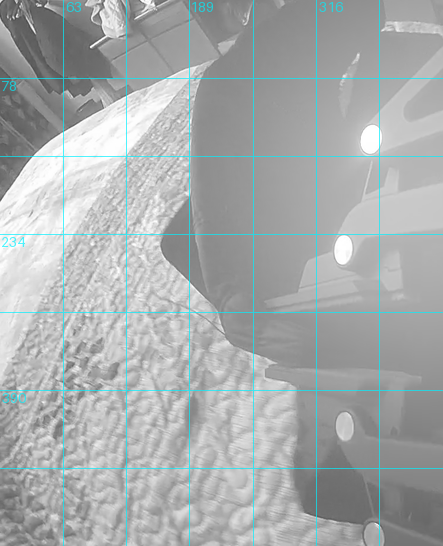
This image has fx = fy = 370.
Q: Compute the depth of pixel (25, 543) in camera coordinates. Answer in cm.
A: Roughly 27.4 cm.
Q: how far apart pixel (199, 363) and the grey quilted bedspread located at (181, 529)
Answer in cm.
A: Around 16.3 cm, point to point.
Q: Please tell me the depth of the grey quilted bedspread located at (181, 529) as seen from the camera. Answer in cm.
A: 25.1 cm.
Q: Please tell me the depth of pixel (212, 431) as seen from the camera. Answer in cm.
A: Roughly 30.5 cm.
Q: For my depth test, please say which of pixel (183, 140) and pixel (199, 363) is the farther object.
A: That would be pixel (183, 140).
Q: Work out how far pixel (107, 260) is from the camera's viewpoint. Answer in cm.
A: I'd say 56.3 cm.
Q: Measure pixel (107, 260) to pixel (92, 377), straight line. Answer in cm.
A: About 21.1 cm.
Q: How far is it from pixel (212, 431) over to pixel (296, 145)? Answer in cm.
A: 24.6 cm or so.
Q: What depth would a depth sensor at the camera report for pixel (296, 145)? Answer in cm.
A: Close to 18.3 cm.
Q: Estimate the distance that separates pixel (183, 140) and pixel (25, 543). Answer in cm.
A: Somewhere around 72.7 cm.
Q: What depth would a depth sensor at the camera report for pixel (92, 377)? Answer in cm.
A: Looks like 41.5 cm.
